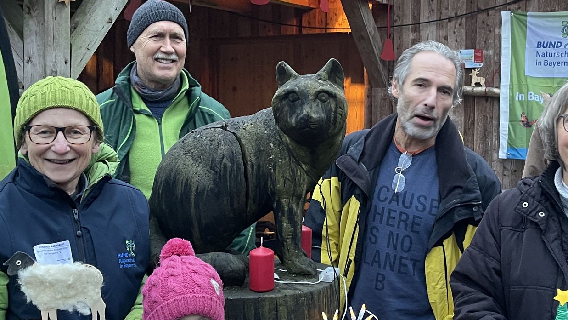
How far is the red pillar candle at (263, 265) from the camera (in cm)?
218.8
